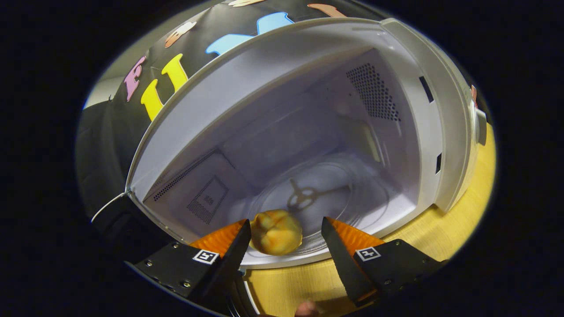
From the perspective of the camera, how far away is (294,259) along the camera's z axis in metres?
0.12

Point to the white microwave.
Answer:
(445,132)

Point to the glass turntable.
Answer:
[334,202]

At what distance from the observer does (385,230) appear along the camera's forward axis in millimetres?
106

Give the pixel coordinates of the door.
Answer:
(119, 229)

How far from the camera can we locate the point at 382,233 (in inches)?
4.28

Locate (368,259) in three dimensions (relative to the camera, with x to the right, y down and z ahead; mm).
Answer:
(46, 61, 53)

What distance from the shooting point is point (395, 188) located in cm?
12.5

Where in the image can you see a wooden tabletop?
[458, 220]

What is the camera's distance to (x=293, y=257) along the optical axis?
0.406ft

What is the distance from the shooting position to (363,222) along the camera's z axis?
0.392ft

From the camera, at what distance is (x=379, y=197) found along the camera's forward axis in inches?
5.17

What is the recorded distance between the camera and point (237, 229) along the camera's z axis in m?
0.11

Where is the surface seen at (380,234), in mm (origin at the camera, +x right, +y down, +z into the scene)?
(100, 85, 110)

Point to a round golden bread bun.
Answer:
[276,232]
